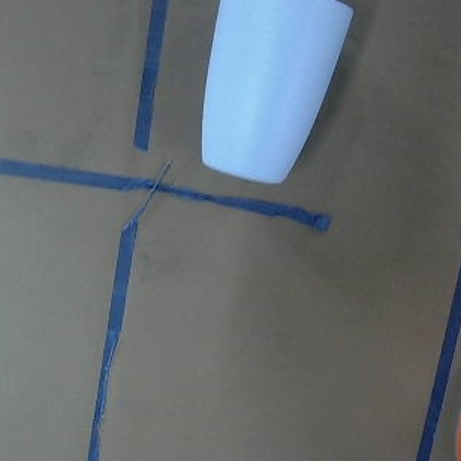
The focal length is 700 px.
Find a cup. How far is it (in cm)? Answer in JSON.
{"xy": [280, 33], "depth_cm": 38.6}
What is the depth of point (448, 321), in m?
0.491
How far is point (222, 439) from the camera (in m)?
0.499
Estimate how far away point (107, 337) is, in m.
0.483
